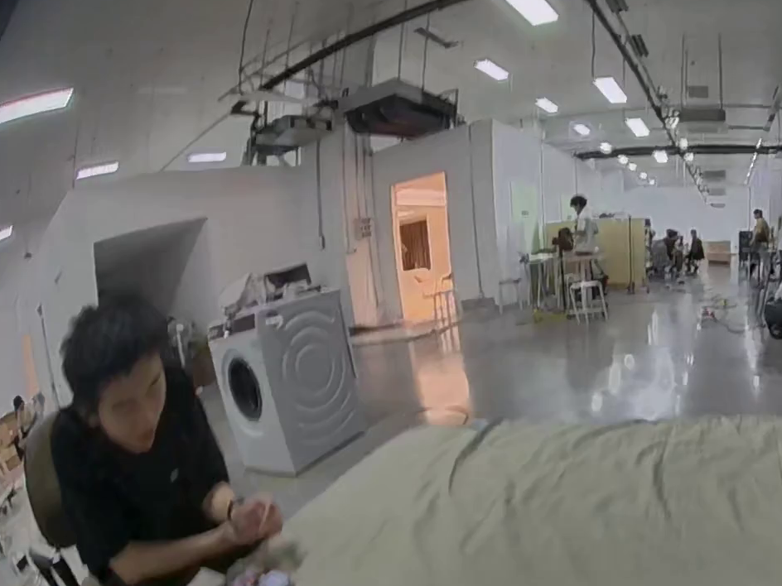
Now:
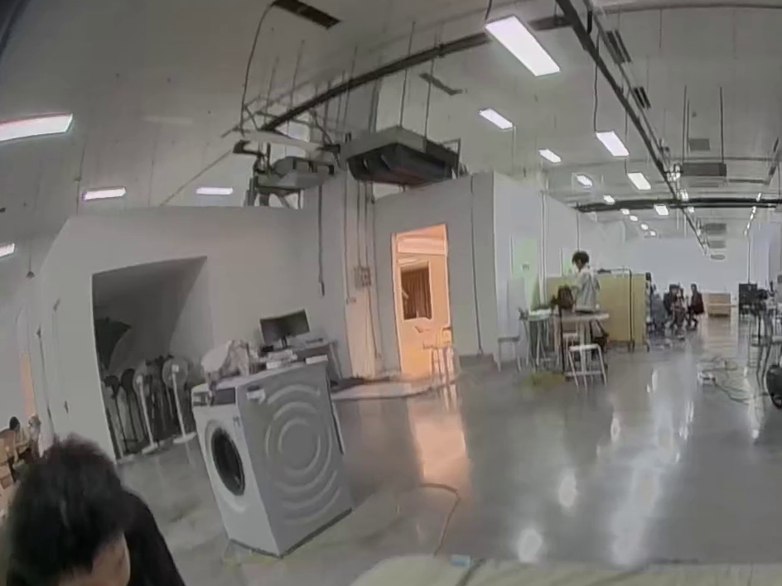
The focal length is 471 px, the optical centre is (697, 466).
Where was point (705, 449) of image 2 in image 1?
[704, 377]
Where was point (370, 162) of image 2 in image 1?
[368, 115]
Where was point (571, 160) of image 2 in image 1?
[568, 109]
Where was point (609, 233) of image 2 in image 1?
[607, 182]
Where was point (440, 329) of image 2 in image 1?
[440, 278]
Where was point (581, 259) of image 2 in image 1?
[579, 202]
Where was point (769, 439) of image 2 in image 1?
[766, 364]
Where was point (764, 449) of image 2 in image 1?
[762, 375]
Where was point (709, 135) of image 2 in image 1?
[708, 82]
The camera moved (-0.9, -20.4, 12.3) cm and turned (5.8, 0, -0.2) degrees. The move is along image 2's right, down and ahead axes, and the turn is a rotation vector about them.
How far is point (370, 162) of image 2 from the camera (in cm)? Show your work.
Same point in image 1: (368, 115)
Lens distortion: too large to triangulate
Estimated depth ≈ 434.1 cm
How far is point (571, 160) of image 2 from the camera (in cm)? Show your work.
Same point in image 1: (568, 109)
Lens distortion: too large to triangulate
Estimated depth ≈ 633.5 cm
